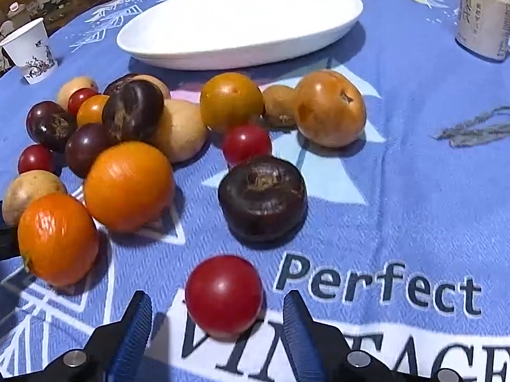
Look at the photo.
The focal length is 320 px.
Compared with the left side of the image, does the right side show less or more of the grey tassel?
more
If the camera had to dodge the grey tassel, which way should it dodge, right or left?
left
